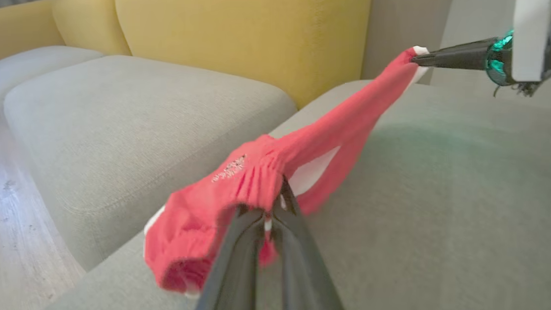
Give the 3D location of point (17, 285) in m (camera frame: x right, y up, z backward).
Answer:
(-0.723, -0.365, -0.598)

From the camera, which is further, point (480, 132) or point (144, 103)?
point (144, 103)

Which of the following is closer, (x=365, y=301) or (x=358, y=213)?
(x=365, y=301)

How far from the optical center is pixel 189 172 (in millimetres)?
436

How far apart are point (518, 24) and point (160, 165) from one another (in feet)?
1.532

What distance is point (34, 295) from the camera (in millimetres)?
580

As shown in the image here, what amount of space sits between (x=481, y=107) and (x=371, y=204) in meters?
0.325

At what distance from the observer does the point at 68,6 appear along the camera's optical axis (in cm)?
143.0

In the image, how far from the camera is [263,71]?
0.716 meters

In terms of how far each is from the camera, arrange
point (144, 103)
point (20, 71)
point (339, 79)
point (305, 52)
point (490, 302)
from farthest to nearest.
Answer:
point (20, 71)
point (339, 79)
point (305, 52)
point (144, 103)
point (490, 302)

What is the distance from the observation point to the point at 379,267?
0.634ft

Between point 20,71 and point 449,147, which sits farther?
point 20,71

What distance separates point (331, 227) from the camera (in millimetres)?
227

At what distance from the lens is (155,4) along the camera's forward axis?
0.899 metres

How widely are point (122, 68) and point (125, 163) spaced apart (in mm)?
635

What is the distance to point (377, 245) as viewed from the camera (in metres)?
0.208

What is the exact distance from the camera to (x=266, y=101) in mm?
587

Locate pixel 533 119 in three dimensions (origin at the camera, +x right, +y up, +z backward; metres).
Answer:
(0.411, 0.057, -0.379)

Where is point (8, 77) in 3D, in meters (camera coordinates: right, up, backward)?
(-1.291, 0.380, -1.062)

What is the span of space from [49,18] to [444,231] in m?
2.655

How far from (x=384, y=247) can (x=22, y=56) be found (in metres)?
2.216

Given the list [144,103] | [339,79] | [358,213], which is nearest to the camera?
[358,213]

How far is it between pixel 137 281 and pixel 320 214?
18.1 centimetres
